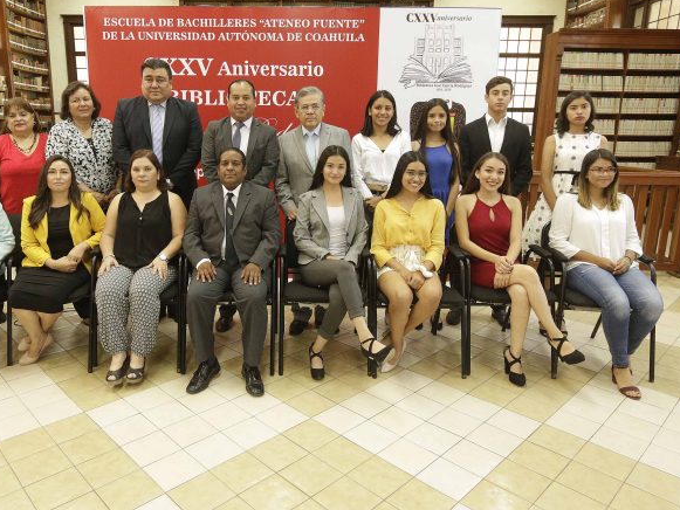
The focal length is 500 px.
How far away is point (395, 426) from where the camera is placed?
241cm

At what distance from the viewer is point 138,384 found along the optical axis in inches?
106

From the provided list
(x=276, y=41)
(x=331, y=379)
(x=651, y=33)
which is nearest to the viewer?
(x=331, y=379)

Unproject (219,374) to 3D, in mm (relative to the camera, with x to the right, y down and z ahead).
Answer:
(-700, 693, 2845)

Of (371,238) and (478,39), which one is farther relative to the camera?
(478,39)

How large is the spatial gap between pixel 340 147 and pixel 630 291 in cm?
184

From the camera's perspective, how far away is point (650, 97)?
7.93m

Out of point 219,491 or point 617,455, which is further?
point 617,455

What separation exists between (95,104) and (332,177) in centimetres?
166

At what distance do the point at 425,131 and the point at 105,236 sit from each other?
212 cm

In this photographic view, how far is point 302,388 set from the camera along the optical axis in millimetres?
2735

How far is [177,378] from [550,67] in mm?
7379

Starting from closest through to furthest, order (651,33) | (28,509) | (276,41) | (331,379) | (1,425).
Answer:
(28,509) → (1,425) → (331,379) → (276,41) → (651,33)

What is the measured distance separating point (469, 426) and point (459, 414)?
0.35ft

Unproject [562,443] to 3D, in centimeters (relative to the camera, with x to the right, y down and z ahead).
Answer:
(99, 85, 234)

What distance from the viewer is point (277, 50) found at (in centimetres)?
419

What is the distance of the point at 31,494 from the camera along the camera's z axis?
1.83 metres

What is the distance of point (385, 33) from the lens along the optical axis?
4.21 m

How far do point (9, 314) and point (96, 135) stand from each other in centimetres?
124

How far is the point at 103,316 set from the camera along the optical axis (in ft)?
8.77

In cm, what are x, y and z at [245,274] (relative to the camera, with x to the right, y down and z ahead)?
(-53, 11, 276)

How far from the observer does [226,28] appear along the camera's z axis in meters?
4.10
